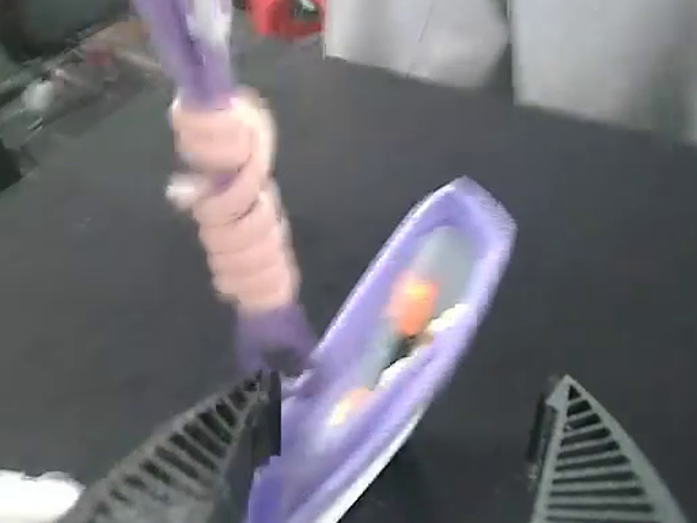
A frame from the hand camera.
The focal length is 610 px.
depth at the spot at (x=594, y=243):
16.7 in
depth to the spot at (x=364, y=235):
18.4 in
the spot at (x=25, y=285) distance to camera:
19.6 in
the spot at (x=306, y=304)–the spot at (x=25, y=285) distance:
9.6 in
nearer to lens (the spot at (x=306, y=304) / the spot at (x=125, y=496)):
the spot at (x=125, y=496)
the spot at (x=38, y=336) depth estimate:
18.0 in
